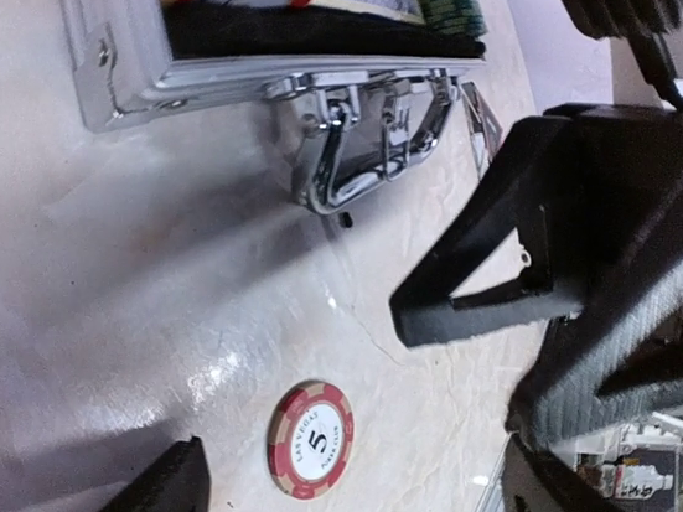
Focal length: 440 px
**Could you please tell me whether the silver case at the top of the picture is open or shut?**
Open

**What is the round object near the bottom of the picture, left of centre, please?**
A poker chip

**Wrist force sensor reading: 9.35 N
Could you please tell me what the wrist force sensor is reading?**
The wrist force sensor is reading 9.35 N.

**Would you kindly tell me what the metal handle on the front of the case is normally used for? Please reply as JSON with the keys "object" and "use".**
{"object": "case handle", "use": "carrying the case"}

**Tell me which of the case handle at 358,154 and point 159,510 sits nearer to the lens.**
Point 159,510 is closer to the camera.

